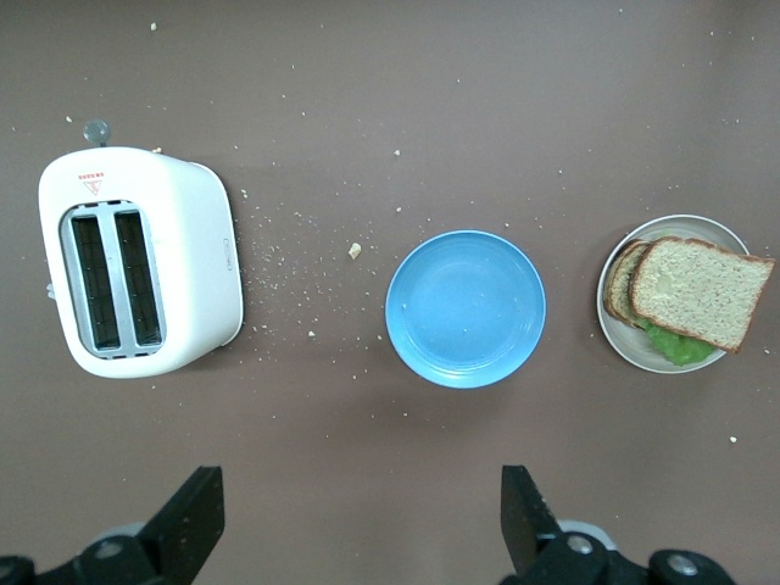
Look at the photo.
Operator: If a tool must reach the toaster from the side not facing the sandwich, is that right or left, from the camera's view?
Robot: left
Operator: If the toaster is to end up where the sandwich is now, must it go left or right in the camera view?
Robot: right
